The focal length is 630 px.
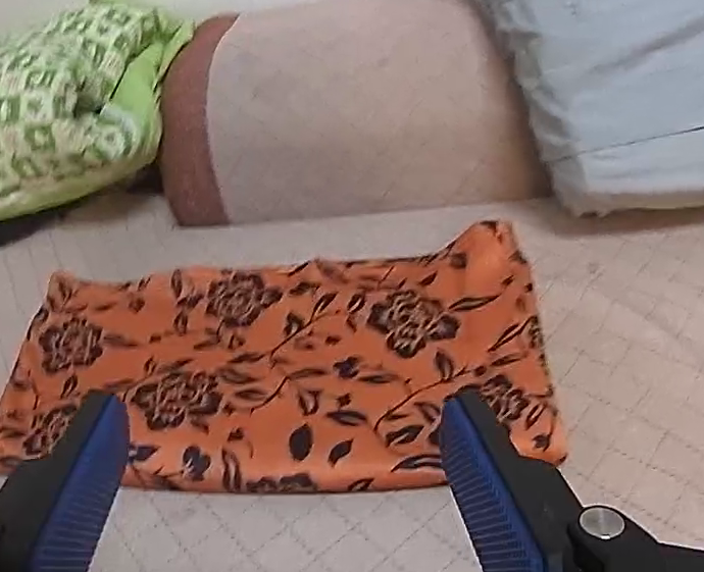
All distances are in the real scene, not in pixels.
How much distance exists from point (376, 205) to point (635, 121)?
33.1 cm

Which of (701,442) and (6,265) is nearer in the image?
(701,442)

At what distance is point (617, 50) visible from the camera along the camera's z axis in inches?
22.49

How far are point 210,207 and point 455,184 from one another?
31.6 centimetres

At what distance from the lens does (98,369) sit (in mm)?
532

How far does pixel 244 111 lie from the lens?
759mm

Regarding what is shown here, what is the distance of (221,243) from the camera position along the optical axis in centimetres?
75.1

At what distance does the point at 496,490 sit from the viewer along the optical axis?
96mm

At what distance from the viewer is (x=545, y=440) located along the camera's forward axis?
409 millimetres

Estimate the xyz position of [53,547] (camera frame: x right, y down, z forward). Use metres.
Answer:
(-0.042, 0.040, 0.079)

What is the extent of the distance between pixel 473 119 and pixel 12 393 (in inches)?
22.75

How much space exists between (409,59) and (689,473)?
1.830ft

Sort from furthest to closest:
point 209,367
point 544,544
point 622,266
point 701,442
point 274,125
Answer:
point 274,125 → point 622,266 → point 209,367 → point 701,442 → point 544,544

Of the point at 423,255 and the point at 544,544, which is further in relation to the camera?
the point at 423,255

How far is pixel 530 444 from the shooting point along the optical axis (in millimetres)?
410

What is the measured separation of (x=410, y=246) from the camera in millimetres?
697

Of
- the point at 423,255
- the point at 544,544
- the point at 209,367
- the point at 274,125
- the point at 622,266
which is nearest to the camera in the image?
the point at 544,544

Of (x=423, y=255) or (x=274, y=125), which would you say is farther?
(x=274, y=125)

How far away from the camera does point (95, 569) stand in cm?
38.7

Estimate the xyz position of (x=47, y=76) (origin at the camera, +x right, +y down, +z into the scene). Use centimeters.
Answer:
(-36.0, -24.6, 65.4)

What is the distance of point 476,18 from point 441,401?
19.82 inches

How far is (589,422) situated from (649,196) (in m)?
0.25

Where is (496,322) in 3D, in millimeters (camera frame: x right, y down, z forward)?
(118, 31, 506)
